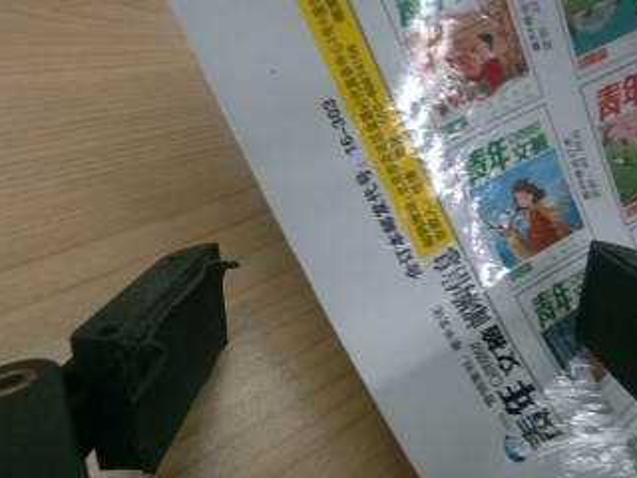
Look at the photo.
From where the camera is, is the spot at pixel (x=138, y=285) the more distant one compared to the spot at pixel (x=277, y=321)? Write 1 for yes and 0 for no.
0
What's the z-distance of the glossy cover @ (x=530, y=180) from the camera? Roughly is fine. Reply in plain English.
Somewhere near 103 millimetres.
If I'm looking through this camera, how far away is the spot at pixel (x=580, y=271)? Roughly is fine. Reply in plain English.
I'd estimate 102 millimetres.
Is the spot at pixel (x=30, y=353) less than 53 millimetres out from the lens? Write 1 for yes and 0 for no.
0
What's the depth of the spot at pixel (x=305, y=42) in this frame? Roughly is fine. Reply in plain English.
Around 92 millimetres.
How far is the spot at pixel (x=506, y=295) from where the picture was taken? Roughly is fine. Reply in plain English.
It's 102 millimetres away.
Is the spot at pixel (x=387, y=387) in excess of 50 millimetres from the lens? Write 1 for yes and 0 for no.
1
